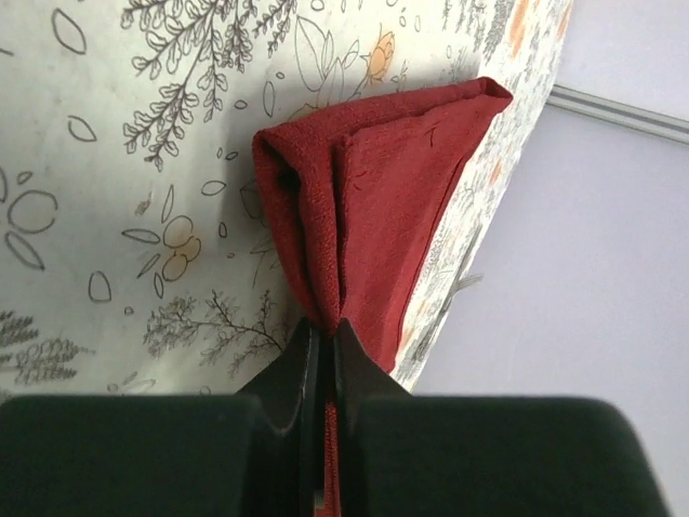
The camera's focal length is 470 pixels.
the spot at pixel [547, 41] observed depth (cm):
53
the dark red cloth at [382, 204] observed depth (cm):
20
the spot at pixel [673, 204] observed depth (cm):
80
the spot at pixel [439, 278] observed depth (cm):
56
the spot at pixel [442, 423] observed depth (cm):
3
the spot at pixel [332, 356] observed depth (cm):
11
